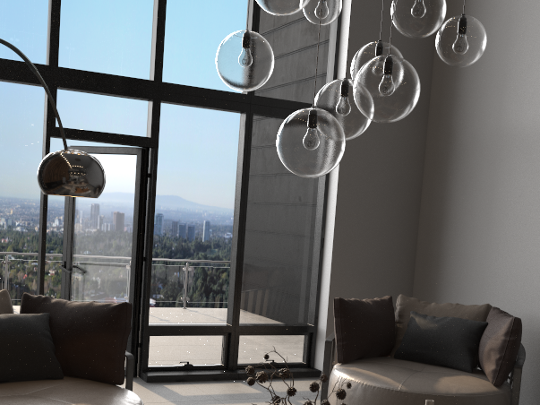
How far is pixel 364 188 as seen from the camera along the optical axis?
740cm

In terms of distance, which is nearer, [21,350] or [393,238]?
[21,350]

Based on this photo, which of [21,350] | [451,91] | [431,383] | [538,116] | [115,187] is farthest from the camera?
[451,91]

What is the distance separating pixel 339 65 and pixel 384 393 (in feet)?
11.0

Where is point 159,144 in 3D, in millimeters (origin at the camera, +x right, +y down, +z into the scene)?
(-941, -484, 6785)

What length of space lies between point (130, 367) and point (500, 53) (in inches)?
166

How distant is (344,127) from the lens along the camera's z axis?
3.06m

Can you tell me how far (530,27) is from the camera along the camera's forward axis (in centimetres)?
662

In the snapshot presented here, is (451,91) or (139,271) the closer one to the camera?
(139,271)

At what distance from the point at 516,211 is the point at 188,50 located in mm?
3077

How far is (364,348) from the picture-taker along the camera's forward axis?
600 centimetres

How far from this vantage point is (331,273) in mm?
7259

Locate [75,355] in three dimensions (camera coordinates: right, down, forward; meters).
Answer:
(-1.16, 0.91, 4.61)

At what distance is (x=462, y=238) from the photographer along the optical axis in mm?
7103

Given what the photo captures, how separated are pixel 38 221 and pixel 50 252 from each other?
17.1 metres

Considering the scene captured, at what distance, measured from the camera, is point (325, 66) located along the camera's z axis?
750 cm

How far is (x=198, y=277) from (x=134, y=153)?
1.21 m

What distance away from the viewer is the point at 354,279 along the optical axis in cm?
737

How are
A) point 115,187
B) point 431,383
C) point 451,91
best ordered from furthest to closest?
point 451,91, point 115,187, point 431,383

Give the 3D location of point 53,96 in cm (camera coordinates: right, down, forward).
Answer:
(-170, -82, 628)

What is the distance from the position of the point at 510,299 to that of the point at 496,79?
190 centimetres

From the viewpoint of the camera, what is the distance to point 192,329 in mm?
6821

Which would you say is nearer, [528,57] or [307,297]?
[528,57]
